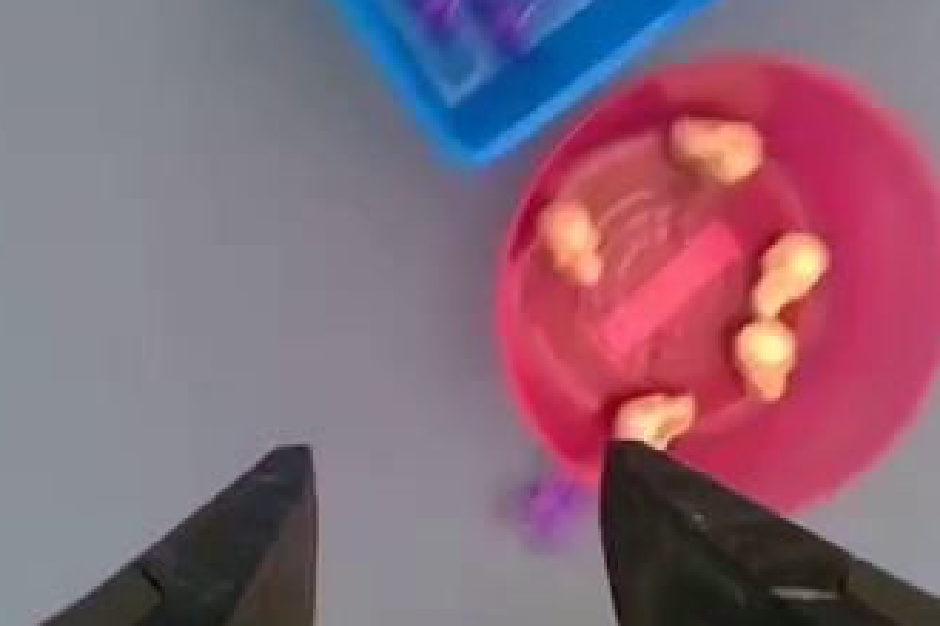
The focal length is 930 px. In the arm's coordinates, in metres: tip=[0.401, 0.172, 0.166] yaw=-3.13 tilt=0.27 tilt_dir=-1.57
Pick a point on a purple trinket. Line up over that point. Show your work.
Purple trinket: at (542, 510)
Going straight down, the gripper lands at: (399, 362)
Gap right in the picture ≈ 0.044 m
Gap up in the picture ≈ -0.047 m
Picture right, in the arm's axes = (cos(yaw), sin(yaw)) = (cos(-3.13), sin(-3.13)) = (-1.000, -0.012)
Picture up, in the arm's axes = (-sin(yaw), cos(yaw)) = (0.012, -1.000)
Move = gap right × picture right + gap up × picture up = 0.044 × (-1.000, -0.012) + (-0.047) × (0.012, -1.000) = (-0.045, 0.046) m
Target = tip + move = (0.401, 0.172) + (-0.045, 0.046) = (0.356, 0.218) m
Length of the move = √((-0.045)² + 0.046²) = 0.064 m
Lined up before the move (within 0.02 m)? 0.064 ≥ 0.02, so no
